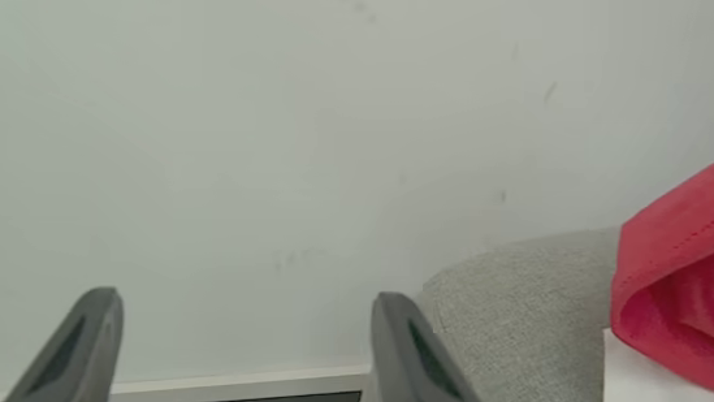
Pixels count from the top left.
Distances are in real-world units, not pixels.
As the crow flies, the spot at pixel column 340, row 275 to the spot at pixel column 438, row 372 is 528mm.
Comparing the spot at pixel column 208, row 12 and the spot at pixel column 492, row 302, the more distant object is the spot at pixel column 208, row 12.
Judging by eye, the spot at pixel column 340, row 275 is 616mm from the camera.
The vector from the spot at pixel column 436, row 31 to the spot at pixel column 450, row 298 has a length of 268mm.
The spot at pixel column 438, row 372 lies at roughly 91mm from the camera.
